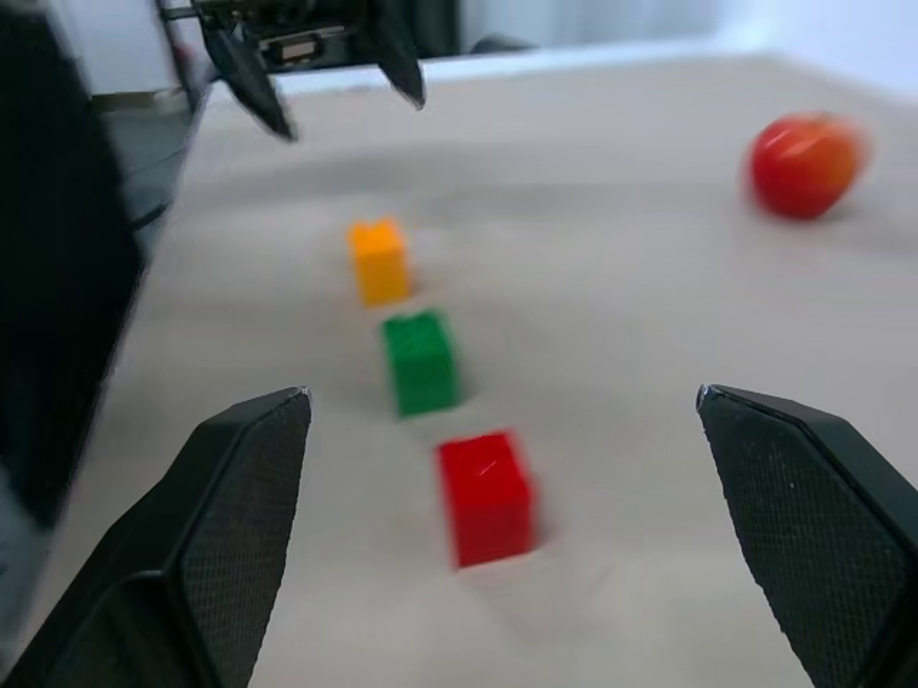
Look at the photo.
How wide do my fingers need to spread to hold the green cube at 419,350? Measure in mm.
26 millimeters
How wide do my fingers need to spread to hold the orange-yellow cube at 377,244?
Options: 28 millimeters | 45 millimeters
28 millimeters
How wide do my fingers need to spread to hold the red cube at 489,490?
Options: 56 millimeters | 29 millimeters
29 millimeters
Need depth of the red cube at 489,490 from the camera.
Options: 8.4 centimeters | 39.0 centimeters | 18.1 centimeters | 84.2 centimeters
18.1 centimeters
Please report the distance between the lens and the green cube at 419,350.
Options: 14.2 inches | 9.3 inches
9.3 inches
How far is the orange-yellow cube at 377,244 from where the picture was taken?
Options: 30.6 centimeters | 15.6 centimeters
30.6 centimeters
